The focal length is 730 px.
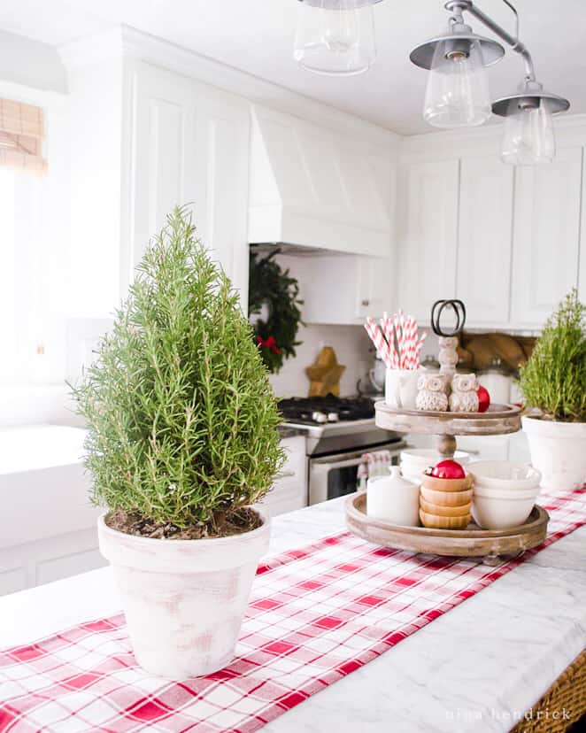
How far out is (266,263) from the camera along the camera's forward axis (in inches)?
142

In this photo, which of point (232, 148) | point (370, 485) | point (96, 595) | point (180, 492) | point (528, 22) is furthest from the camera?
point (232, 148)

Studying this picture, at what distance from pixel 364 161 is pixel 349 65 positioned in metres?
2.57

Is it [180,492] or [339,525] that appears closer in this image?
[180,492]

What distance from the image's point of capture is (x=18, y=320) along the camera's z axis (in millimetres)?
2953

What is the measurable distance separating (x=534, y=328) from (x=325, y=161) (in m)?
1.31

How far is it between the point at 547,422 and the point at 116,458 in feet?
4.18

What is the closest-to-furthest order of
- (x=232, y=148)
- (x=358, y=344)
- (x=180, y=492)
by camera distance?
(x=180, y=492)
(x=232, y=148)
(x=358, y=344)

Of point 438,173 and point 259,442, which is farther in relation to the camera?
point 438,173

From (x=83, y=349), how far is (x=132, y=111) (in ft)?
3.04

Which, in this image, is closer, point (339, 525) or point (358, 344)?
point (339, 525)

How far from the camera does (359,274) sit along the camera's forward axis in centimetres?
382

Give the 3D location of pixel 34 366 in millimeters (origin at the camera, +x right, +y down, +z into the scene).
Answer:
(-1049, 2, 2977)

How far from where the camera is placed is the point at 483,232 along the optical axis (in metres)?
3.78

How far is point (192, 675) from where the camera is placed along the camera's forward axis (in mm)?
837

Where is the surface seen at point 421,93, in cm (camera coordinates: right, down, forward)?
(57, -120, 323)

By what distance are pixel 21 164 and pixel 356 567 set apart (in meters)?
2.21

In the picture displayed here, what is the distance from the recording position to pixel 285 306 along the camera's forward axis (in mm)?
3699

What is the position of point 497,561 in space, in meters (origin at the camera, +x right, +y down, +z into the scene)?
(0.35, 0.34, 1.27)

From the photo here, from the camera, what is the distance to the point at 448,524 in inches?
50.3

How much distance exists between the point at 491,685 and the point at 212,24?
7.70 ft

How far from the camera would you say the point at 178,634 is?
2.68ft

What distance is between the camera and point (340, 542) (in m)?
1.37
